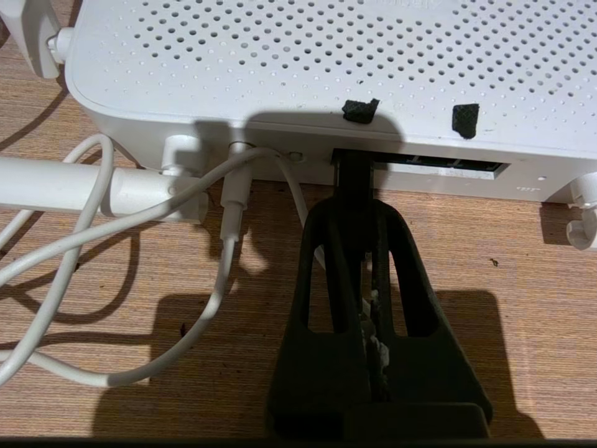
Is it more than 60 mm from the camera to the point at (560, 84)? yes
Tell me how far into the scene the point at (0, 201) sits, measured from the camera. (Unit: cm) The point at (0, 201) sits about 11.6 cm away.
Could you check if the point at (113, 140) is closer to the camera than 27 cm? yes
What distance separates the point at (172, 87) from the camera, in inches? Roughly 4.6 in.
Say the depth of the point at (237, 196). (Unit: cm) 11.6 cm, roughly.
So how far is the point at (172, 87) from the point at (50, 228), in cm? It comes to 6.6 cm.
